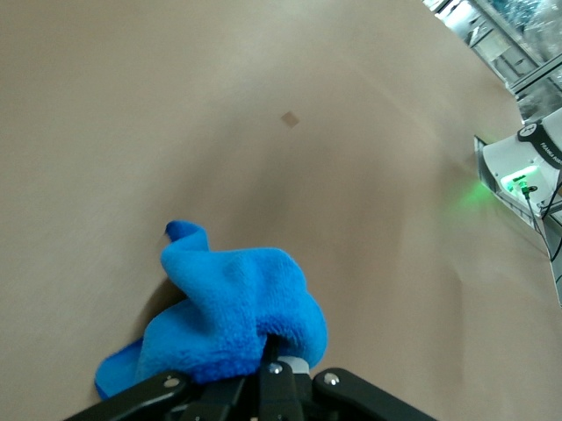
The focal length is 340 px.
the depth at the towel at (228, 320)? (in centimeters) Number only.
12.7
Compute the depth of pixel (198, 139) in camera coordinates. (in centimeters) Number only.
44.0
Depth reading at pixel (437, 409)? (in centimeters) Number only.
44.6
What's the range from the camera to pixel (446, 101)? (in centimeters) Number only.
95.4
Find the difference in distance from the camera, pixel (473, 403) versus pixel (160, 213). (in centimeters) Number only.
11.4
